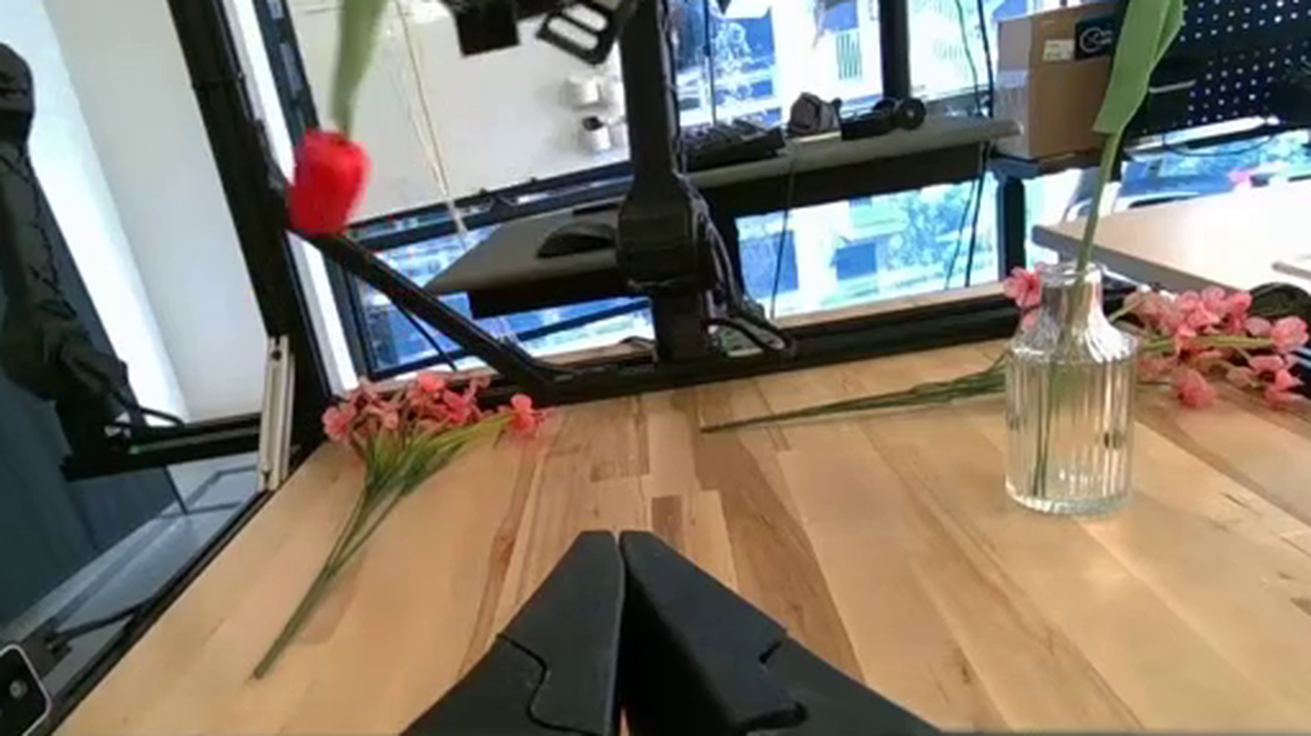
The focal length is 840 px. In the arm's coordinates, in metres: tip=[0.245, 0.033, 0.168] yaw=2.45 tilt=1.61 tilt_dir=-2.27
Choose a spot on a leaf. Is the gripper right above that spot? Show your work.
Leaf: pixel (1150, 29)
Going straight down, the gripper lands: below the picture
Gap right in the picture ≈ 0.286 m
Gap up in the picture ≈ 0.326 m
Picture right, in the arm's axes = (cos(yaw), sin(yaw)) = (cos(2.45), sin(2.45)) = (-0.770, 0.638)
Picture up, in the arm's axes = (-sin(yaw), cos(yaw)) = (-0.638, -0.770)
Move = gap right · picture right + gap up · picture up = 0.286 · (-0.770, 0.638) + 0.326 · (-0.638, -0.770) = (-0.428, -0.069) m
Goal = tip + move = (0.245, 0.033) + (-0.428, -0.069) = (-0.183, -0.036) m
Length of the move = √((-0.428)² + (-0.069)²) = 0.434 m
Lined up (within 0.02 m)? 0.434 ≥ 0.02, so no
